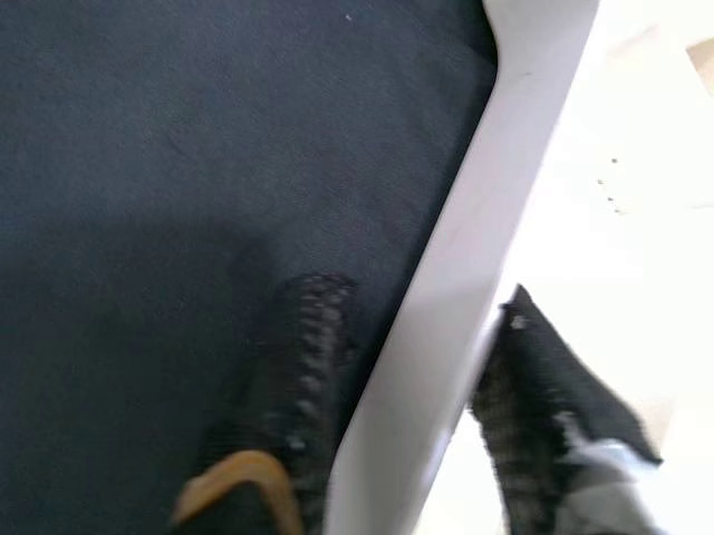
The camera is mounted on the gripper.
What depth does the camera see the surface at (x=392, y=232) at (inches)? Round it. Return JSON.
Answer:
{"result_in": 5}
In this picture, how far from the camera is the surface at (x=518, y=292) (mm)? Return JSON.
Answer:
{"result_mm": 77}
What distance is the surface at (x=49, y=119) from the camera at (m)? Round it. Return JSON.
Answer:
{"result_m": 0.10}
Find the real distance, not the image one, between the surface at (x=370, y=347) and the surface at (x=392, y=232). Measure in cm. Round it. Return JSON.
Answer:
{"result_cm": 3}
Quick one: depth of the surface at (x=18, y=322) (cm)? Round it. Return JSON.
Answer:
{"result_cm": 9}
